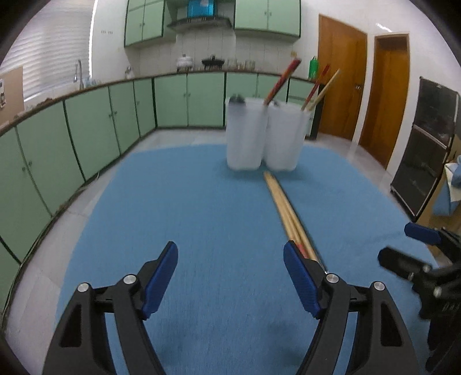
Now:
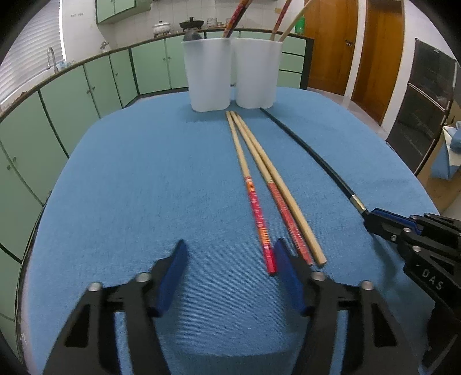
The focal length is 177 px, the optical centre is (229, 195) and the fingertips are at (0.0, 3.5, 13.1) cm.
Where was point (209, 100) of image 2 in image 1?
[245, 160]
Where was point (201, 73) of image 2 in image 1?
[241, 135]
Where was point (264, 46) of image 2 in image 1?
[296, 116]
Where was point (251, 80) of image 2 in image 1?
[281, 145]
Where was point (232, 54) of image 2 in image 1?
[267, 120]
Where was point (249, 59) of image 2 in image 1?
[282, 127]
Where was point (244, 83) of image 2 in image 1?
[274, 146]
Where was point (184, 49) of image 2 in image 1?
[228, 110]
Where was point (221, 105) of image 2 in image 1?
[254, 165]
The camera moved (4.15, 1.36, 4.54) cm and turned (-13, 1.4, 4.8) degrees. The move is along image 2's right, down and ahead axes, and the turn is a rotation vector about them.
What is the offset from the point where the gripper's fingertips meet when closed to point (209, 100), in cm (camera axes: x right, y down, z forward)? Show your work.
Match in image 1: (245, 160)
Lens distortion: large, but it mostly cancels out here
With the camera's turn undone = (245, 160) rotated by (13, -1.4, -4.8) degrees = (237, 114)
Shift in x = 237 − 209 = 28 px
Pixels from centre = 237 − 229 = 8 px
Depth = (focal length × move right − pixels from centre × move ahead) ÷ shift = (177 × 4.15 − 8 × 4.54) ÷ 28 = (734.55 − 36.32) ÷ 28 = 698.23 ÷ 28 = 24.9 cm
Right of the camera ≈ -3.2 cm
Down from the camera ≈ -15.0 cm
Offset = (right, down, depth) − fingertips = (-3.2, -15.0, 24.9) − (0.0, 3.5, 13.1) = (-3.2, -18.5, 11.8) cm
If I closed now, would that point be between the fingertips? no
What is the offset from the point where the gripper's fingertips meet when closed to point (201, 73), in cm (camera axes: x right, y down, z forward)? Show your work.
Match in image 1: (241, 135)
Lens distortion: too large to triangulate
Depth ≈ 20.4 cm
Right of the camera ≈ -4.0 cm
Down from the camera ≈ -17.3 cm
Offset = (right, down, depth) − fingertips = (-4.0, -17.3, 20.4) − (0.0, 3.5, 13.1) = (-4.0, -20.8, 7.3) cm
If I closed now, would that point be between the fingertips? no
